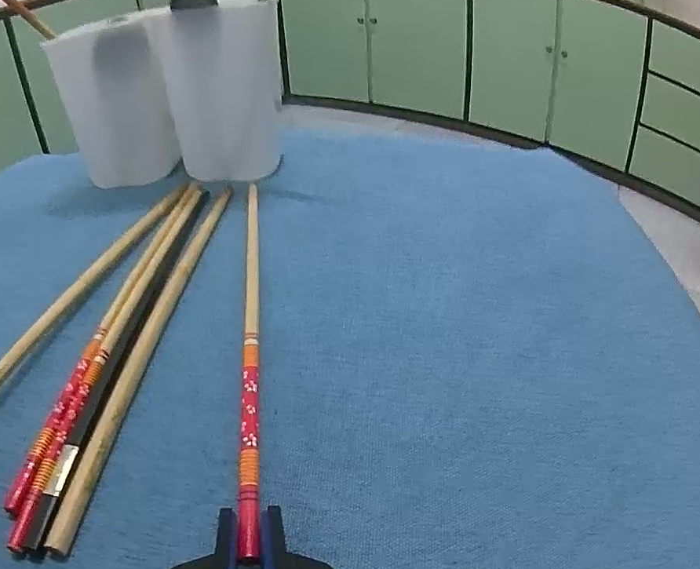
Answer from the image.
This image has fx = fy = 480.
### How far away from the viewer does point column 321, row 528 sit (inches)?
4.9 in

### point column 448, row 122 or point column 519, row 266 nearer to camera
point column 519, row 266

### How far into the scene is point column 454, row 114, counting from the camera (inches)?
82.6 in

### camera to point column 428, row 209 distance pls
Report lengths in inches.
11.3 in

